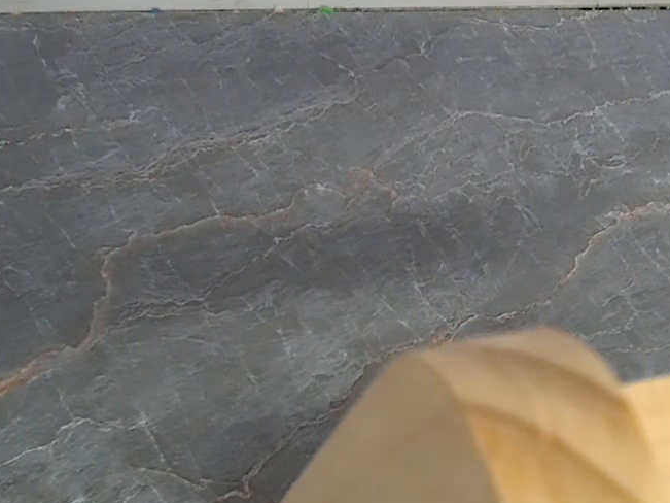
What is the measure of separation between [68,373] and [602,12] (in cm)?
42.1

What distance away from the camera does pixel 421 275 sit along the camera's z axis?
38.3cm

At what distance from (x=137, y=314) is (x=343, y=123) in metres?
0.157

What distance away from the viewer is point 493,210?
414 mm

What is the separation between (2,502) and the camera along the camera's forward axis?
295mm

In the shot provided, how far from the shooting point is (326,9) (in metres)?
0.455

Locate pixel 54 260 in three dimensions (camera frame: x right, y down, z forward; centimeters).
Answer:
(-12.6, 0.7, 34.9)

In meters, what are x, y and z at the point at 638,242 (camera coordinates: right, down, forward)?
(0.196, -0.005, 0.426)

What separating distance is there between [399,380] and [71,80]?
1.204ft

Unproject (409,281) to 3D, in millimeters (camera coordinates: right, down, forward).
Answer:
(43, 17, 379)

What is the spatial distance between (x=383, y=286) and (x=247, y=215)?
0.078 m

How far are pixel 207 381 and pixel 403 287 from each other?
4.47 inches

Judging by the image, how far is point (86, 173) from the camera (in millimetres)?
372

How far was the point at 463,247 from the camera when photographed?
397 millimetres

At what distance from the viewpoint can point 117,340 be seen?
1.100 ft

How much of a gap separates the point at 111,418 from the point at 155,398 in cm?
2.0

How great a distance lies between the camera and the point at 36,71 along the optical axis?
0.394 metres

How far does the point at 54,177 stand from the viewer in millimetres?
368
